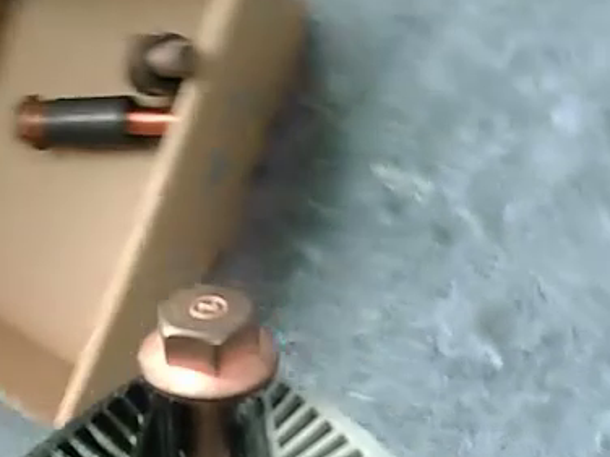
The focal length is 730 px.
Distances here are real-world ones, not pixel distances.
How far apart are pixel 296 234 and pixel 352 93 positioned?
5.0 centimetres

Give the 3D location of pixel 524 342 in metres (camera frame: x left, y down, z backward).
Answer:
(-0.064, 0.034, -0.221)

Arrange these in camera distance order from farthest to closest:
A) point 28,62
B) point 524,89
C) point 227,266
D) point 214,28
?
point 28,62 → point 227,266 → point 524,89 → point 214,28

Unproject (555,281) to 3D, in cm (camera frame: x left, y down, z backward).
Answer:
(-7.2, 1.6, -22.1)

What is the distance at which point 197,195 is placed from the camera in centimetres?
22.5

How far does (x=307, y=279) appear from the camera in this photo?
24.4cm

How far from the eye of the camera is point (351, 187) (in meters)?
0.24

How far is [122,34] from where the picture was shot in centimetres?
27.8

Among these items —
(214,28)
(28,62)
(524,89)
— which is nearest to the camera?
(214,28)

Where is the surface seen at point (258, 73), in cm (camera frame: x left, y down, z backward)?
(1.5, -4.9, -23.3)

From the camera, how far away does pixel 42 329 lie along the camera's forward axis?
274mm

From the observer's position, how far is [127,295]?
0.21 metres

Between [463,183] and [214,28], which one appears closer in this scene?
[214,28]

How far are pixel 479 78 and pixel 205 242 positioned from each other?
9.9 cm

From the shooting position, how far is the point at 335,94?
9.79 inches

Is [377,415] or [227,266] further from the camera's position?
[227,266]

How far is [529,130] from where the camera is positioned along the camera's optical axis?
0.23m

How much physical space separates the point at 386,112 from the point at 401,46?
2.1cm

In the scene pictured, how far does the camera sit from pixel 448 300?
0.23 meters

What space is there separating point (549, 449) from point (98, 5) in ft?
0.73

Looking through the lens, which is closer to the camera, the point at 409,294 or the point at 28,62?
the point at 409,294

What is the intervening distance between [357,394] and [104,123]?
0.13m

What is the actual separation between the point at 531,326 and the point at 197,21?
154 mm
